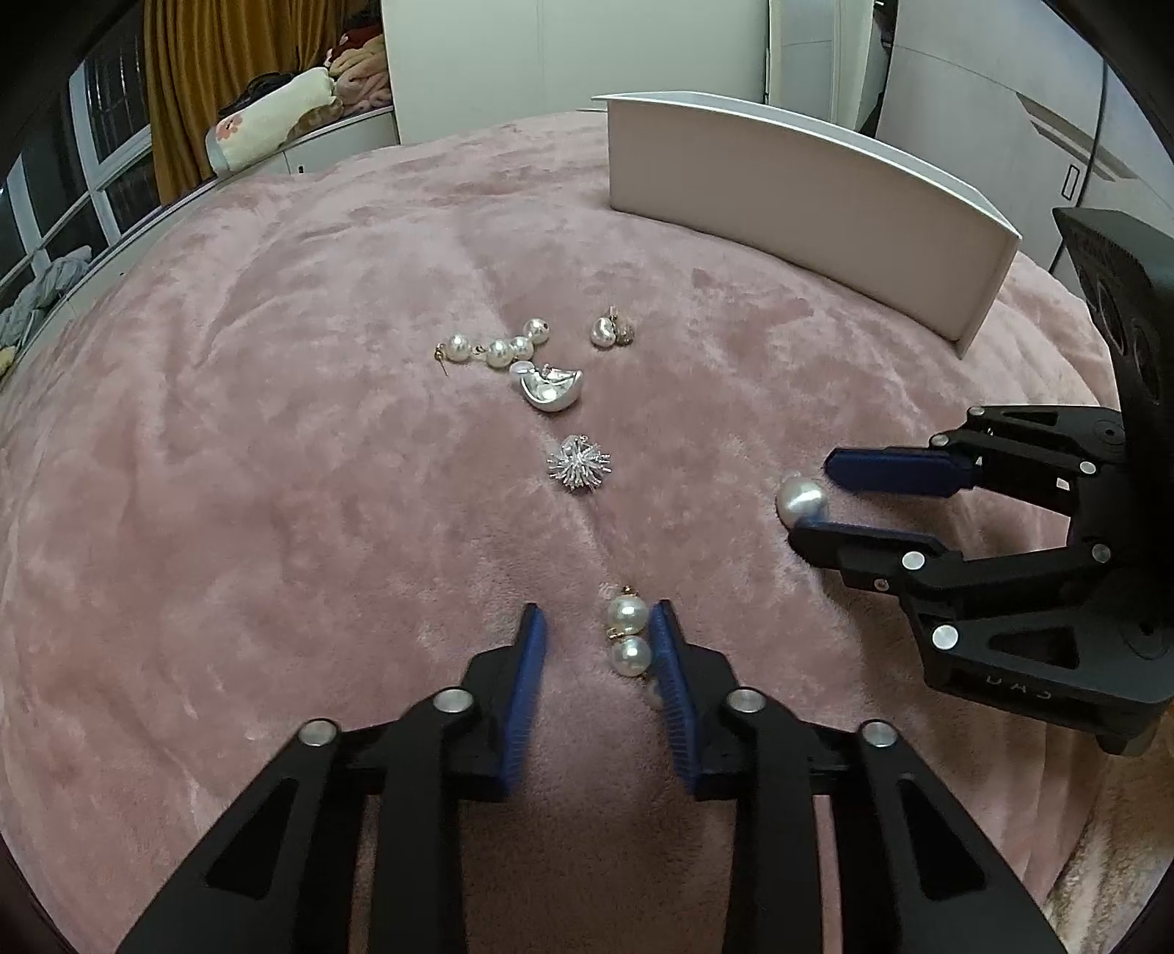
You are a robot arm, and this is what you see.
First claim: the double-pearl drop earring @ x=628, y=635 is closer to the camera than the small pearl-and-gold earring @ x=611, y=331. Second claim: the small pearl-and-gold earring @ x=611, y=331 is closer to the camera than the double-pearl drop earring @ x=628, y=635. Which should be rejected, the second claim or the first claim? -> The second claim.
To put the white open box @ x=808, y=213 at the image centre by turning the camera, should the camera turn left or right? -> Right.
